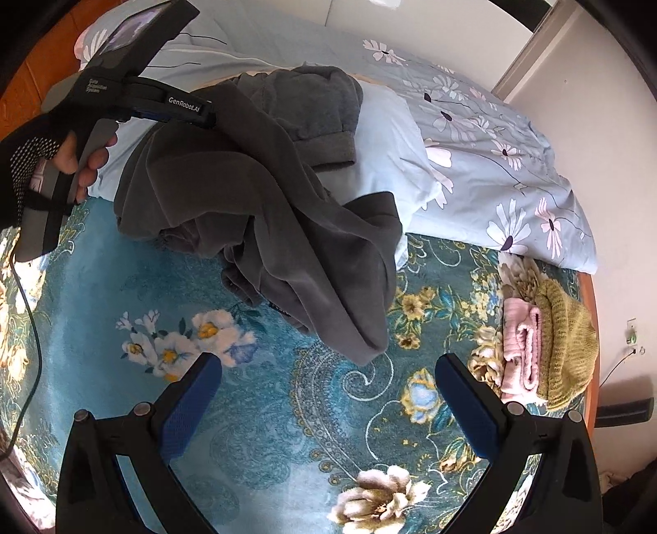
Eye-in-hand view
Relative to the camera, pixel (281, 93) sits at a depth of 0.285 m.
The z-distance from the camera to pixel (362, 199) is 0.211 m.
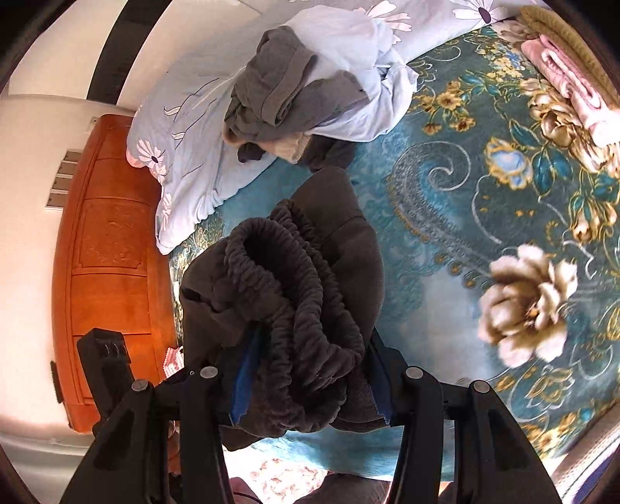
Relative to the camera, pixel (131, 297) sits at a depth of 0.856 m.
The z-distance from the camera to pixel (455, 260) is 0.291 m.
